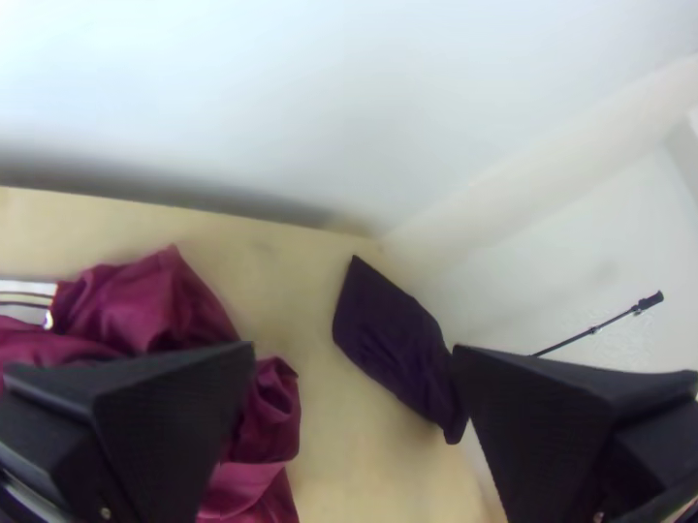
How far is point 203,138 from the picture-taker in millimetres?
376

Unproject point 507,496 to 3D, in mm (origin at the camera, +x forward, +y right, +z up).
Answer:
(65, 42, -62)

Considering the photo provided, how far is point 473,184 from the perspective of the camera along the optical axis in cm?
82.7

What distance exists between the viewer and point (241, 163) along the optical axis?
17.75 inches

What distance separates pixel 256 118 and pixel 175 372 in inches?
15.35

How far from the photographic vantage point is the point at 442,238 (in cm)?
119.1

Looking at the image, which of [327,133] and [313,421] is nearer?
[313,421]

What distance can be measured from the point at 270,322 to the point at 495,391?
0.995 ft

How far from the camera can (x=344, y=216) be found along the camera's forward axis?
0.745 meters

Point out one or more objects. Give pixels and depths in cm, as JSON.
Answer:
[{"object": "shirt", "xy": [133, 311], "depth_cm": 19.0}]

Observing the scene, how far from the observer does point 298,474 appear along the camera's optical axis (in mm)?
277

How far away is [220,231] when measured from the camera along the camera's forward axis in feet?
1.164

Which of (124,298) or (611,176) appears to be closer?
(124,298)

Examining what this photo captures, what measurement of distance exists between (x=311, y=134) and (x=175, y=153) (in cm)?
19.3

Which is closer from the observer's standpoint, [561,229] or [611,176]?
[611,176]

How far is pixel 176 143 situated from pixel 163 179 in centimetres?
7.0

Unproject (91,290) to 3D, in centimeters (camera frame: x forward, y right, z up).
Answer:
(18.6, -18.4, -1.9)

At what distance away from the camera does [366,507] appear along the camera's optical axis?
1.022ft
